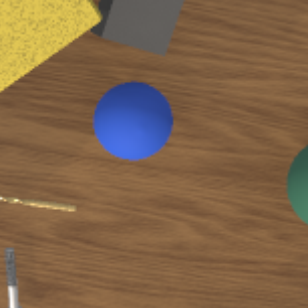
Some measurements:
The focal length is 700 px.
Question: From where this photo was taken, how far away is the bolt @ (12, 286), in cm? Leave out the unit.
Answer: 41.1

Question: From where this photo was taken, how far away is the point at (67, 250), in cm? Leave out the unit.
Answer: 42.2

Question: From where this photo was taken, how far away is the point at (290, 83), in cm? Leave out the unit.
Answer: 42.9

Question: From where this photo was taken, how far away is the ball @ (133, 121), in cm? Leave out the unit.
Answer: 36.7

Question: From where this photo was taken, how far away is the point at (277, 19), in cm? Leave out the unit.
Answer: 41.6

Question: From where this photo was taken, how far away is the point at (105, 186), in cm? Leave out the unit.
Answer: 41.7

